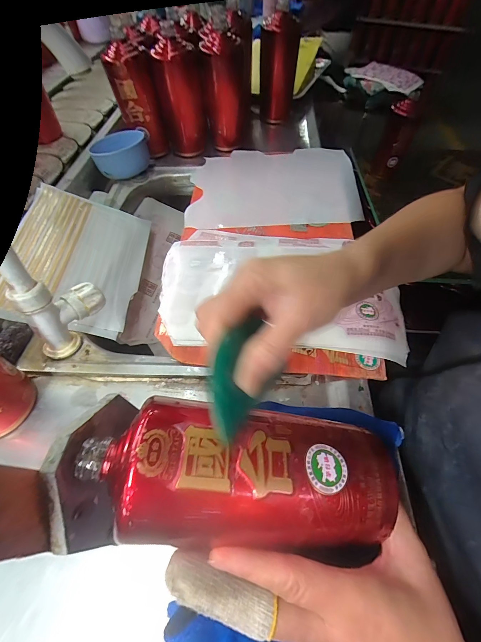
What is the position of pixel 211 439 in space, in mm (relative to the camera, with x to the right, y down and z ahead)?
(-17, 69, 160)

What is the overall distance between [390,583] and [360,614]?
2.8 centimetres

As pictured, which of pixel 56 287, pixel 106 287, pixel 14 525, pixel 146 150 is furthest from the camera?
pixel 146 150

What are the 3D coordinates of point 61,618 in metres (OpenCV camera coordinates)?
(-0.141, 0.233, 0.216)

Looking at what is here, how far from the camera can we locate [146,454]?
148 millimetres

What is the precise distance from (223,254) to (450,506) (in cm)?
36.8

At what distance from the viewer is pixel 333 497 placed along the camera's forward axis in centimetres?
16.3

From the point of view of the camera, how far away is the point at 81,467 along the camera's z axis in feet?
0.554

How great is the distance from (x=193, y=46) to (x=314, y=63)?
352mm

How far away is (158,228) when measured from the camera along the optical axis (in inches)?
20.64

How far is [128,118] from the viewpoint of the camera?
0.503 m

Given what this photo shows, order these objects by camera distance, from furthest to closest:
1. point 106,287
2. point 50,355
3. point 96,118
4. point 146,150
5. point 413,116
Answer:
point 413,116 > point 96,118 > point 146,150 > point 106,287 > point 50,355

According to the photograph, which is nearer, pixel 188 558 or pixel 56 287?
pixel 188 558

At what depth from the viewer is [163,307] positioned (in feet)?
1.187

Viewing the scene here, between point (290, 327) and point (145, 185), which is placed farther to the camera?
point (145, 185)

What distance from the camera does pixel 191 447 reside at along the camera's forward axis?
0.508 ft

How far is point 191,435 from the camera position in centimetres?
15.9

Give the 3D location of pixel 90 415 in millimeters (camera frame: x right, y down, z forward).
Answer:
(-102, 64, 187)

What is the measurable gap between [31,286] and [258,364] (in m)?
0.244

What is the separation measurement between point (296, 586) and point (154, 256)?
1.554ft

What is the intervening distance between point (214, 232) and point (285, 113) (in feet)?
1.399

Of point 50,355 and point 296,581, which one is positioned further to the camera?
point 50,355

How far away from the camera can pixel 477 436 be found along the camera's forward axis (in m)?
0.202
